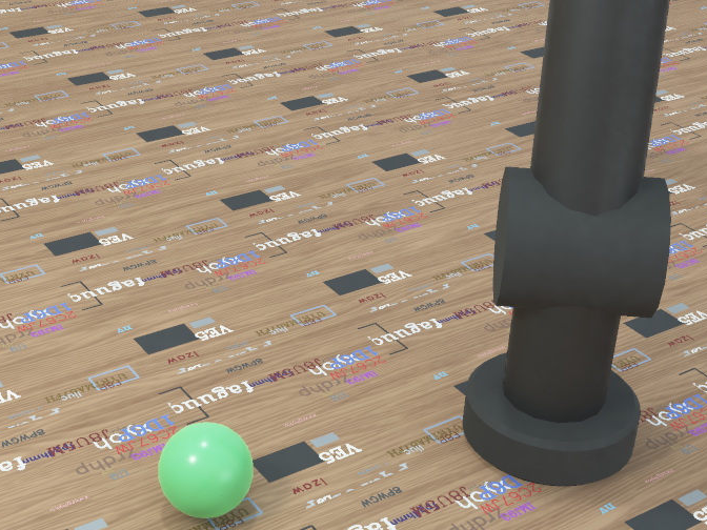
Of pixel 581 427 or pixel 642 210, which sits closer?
pixel 642 210

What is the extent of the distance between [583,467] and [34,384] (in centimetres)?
37.4

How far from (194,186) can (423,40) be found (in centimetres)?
48.2

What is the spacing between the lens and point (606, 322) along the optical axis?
2.562 feet

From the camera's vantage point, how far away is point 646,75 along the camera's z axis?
2.369ft

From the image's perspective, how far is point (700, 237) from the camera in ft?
3.67

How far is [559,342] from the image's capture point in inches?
30.78

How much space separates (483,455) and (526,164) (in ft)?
1.55

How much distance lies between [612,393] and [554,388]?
62 millimetres

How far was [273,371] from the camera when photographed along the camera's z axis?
0.90 m

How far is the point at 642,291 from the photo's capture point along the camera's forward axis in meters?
0.75

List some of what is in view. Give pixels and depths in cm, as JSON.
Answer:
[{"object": "ball", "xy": [205, 470], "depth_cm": 73.2}]

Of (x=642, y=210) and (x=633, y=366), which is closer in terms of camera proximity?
(x=642, y=210)

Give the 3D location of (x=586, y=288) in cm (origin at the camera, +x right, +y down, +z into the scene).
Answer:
(13.7, 1.4, 75.1)

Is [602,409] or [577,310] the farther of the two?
[602,409]

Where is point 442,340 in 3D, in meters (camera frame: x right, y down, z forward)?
(0.066, 0.056, 0.952)

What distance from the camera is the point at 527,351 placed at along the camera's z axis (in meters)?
0.80

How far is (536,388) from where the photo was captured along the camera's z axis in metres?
0.80
